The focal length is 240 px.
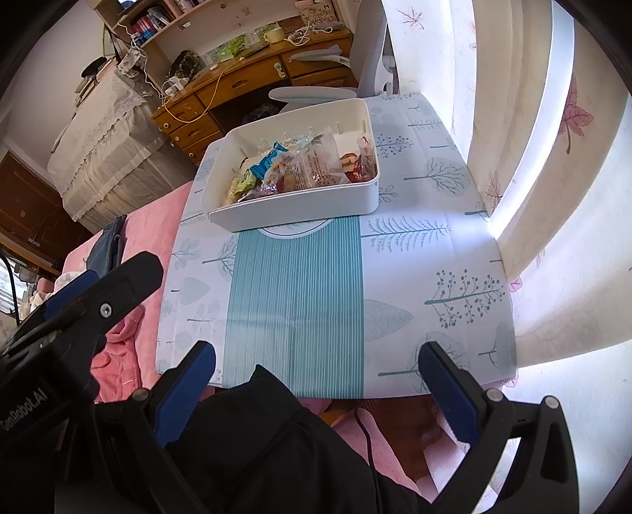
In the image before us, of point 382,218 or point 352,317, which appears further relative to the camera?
point 382,218

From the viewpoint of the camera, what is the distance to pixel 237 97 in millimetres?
985

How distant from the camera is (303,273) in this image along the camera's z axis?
0.386 m

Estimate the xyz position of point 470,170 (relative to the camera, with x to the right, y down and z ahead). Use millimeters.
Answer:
(288, -192, 358)

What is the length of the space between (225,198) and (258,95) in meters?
1.467

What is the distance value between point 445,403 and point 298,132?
553 millimetres

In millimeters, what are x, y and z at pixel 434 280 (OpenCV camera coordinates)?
(171, 12, 324)

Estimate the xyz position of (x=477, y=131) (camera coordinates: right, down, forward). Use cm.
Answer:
(25.4, -22.2, 27.0)

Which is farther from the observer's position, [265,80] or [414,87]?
[265,80]

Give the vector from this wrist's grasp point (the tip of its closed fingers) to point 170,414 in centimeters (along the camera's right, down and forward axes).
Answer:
(-5.6, 1.7, -6.2)

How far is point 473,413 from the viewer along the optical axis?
61 mm

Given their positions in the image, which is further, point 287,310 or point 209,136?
point 209,136

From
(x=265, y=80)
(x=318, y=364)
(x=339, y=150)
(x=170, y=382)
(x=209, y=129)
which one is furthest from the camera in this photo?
(x=209, y=129)

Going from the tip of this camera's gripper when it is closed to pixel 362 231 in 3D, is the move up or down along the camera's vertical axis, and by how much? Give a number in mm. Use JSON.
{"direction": "up", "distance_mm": 102}

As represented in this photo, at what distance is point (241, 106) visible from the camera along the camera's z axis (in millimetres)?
1369

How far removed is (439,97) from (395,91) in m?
0.338

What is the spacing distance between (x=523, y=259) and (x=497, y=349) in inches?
5.17

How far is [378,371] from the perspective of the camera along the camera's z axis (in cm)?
30.4

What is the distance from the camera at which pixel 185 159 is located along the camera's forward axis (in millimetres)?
1379

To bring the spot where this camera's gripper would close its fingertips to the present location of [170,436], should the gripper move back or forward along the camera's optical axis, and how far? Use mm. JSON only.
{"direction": "back", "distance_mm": 67}

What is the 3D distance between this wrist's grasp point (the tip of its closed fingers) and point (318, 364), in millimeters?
222

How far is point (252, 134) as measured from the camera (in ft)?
1.587

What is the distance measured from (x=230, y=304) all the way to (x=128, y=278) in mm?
341

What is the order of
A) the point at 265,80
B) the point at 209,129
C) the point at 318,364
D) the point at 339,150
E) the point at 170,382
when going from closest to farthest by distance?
1. the point at 170,382
2. the point at 318,364
3. the point at 339,150
4. the point at 265,80
5. the point at 209,129

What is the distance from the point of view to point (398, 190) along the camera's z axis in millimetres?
392

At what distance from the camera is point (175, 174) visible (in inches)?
53.46

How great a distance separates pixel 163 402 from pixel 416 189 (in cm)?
43.8
